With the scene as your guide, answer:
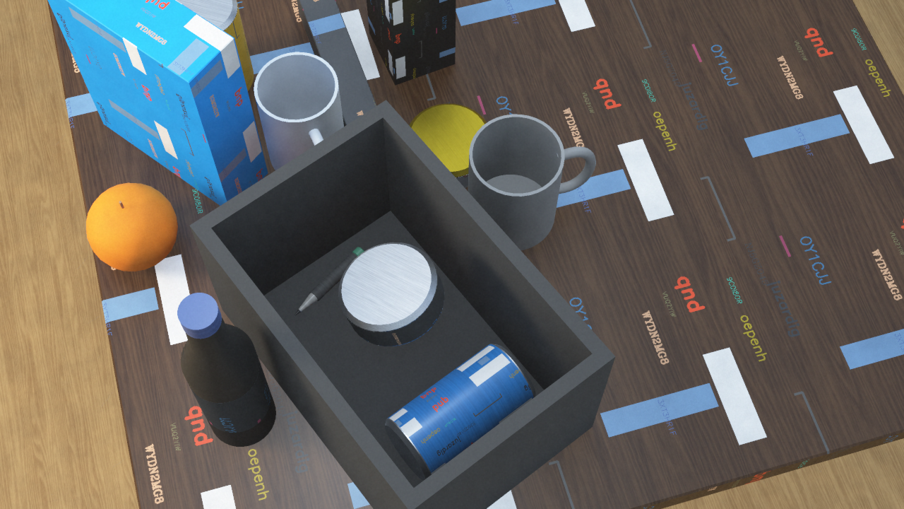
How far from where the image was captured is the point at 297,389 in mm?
1051

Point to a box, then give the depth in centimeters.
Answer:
(168, 88), 106.0 centimeters

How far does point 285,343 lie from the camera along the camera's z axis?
975 mm

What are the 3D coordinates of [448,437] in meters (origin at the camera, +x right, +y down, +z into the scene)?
(-0.003, 0.154, 1.053)

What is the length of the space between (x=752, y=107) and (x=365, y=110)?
1.299ft

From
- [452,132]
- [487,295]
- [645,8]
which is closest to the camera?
[487,295]

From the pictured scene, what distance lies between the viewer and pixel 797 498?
2.04 meters

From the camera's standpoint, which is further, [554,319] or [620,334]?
[620,334]

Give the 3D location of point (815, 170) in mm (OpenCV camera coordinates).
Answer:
(362, -84, 1244)

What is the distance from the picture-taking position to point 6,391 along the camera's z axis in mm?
2110

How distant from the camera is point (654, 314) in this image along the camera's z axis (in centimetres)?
117.4

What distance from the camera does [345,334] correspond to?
1.16 m

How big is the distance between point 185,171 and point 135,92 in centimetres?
11.0

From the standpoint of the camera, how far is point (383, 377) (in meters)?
1.14

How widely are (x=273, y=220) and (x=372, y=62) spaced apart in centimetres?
28.7

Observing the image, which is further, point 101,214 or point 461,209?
point 101,214

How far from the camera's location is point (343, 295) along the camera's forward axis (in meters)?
1.04

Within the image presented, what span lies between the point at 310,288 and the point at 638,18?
0.46 meters
